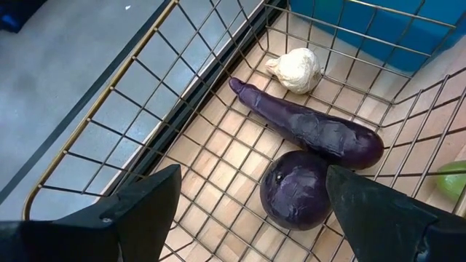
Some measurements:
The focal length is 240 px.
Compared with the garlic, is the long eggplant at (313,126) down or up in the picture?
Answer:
Down.
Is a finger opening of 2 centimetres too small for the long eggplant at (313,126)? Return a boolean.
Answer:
True
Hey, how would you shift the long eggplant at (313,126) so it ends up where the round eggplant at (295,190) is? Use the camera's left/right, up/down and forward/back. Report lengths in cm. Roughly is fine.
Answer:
Left 2 centimetres, then down 5 centimetres, then back 3 centimetres.
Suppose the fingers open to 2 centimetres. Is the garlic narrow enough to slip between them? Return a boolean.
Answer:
False
